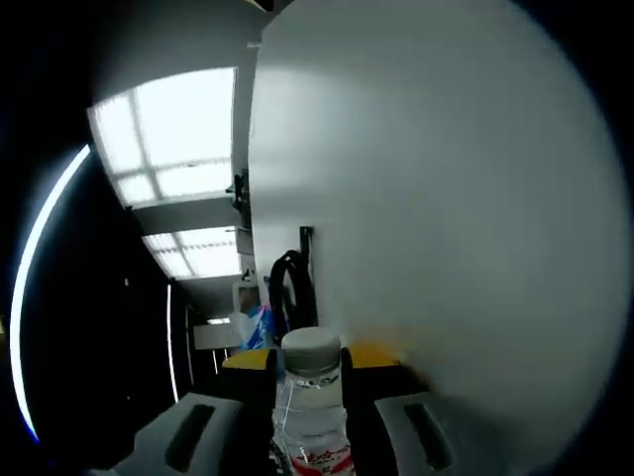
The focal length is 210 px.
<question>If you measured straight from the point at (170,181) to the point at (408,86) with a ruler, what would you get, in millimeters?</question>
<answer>Around 3099 mm.</answer>
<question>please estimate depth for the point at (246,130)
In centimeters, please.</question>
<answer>The depth is 199.0 cm.</answer>
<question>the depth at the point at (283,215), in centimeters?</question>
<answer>Roughly 31.5 cm from the viewpoint.</answer>
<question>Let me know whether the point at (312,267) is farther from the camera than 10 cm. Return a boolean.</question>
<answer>true</answer>
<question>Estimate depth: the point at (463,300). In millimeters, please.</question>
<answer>The point at (463,300) sits about 54 mm away.</answer>
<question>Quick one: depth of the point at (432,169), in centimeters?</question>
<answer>Estimated at 6.2 cm.</answer>
